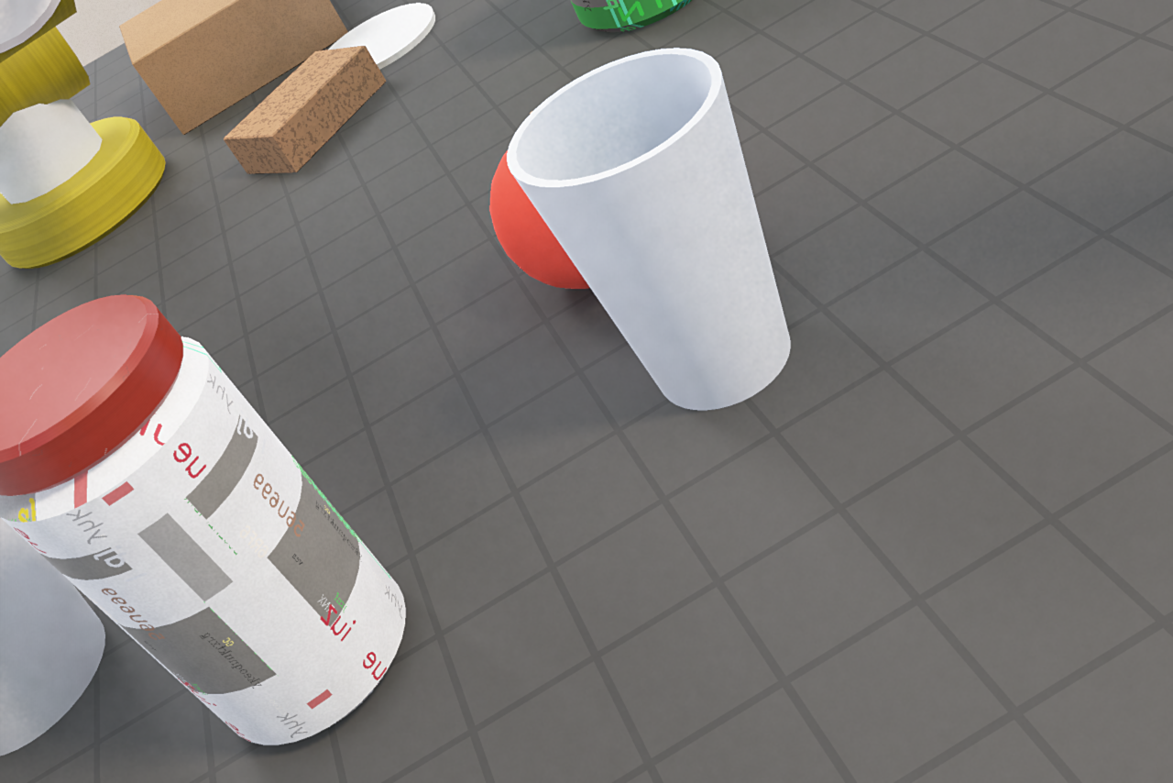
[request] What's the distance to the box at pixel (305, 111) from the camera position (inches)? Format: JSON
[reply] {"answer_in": 27.0}
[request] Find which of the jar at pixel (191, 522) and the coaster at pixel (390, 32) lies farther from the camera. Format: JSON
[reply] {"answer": "coaster"}
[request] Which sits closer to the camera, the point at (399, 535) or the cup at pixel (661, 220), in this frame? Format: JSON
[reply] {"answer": "cup at pixel (661, 220)"}
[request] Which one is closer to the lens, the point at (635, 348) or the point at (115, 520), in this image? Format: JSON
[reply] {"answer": "point at (115, 520)"}
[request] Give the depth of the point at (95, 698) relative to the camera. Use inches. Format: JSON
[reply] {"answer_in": 16.5}
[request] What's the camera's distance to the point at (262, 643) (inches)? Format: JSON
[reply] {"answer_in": 13.0}
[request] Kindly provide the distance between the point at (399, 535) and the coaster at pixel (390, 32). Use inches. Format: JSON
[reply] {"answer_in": 18.4}
